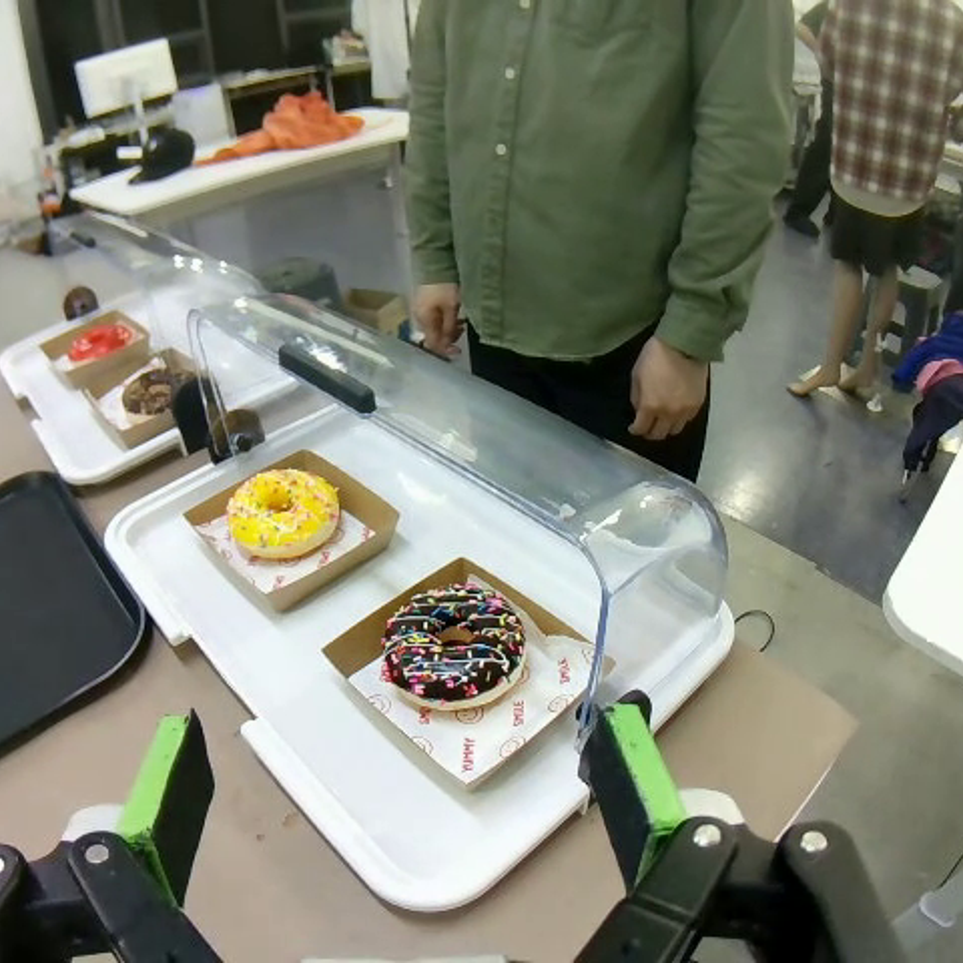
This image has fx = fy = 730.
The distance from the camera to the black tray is 56 centimeters.
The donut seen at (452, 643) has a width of 9 centimeters.
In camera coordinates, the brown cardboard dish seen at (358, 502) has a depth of 60 centimeters.
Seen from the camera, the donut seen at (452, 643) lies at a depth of 46 centimeters.
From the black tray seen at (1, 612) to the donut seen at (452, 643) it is 41 centimeters.
